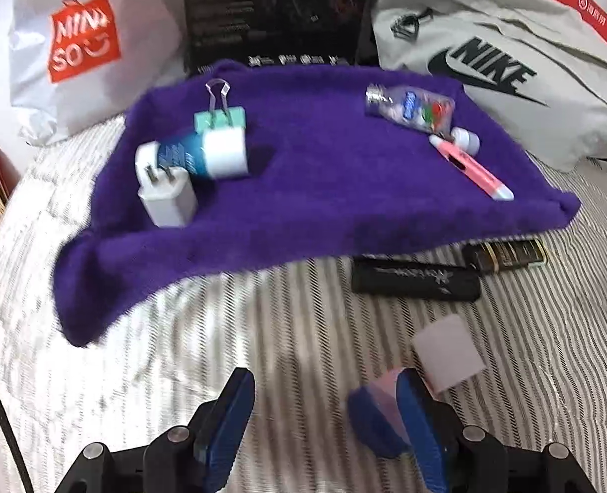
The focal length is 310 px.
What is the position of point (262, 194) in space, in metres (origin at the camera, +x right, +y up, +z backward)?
(-0.027, 0.035, -0.201)

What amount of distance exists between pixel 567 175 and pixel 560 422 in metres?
0.317

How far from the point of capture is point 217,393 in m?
0.131

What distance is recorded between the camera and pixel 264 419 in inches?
4.89

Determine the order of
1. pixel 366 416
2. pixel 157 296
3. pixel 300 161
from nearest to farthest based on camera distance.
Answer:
pixel 366 416 → pixel 157 296 → pixel 300 161

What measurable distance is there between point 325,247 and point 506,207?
120 millimetres

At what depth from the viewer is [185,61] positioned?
31.8 centimetres

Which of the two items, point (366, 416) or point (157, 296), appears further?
point (157, 296)

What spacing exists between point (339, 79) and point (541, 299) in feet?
0.883

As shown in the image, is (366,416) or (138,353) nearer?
(366,416)

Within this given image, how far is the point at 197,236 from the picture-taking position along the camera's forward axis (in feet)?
0.476

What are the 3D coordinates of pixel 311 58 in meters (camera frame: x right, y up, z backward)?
(0.005, 0.243, -0.339)

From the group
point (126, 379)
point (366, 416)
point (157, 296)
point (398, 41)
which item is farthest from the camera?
point (398, 41)

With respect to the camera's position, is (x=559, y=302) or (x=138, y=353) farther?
(x=559, y=302)

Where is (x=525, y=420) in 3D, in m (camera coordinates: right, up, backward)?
(0.124, -0.092, -0.116)

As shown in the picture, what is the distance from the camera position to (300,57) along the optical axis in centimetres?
33.6

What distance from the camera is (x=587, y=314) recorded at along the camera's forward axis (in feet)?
0.515

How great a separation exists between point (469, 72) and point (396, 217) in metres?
0.257

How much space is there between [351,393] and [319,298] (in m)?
0.054

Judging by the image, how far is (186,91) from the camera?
0.255 metres

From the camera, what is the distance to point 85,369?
133 mm

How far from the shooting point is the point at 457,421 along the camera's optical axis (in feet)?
0.224

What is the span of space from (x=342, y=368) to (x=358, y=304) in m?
0.037
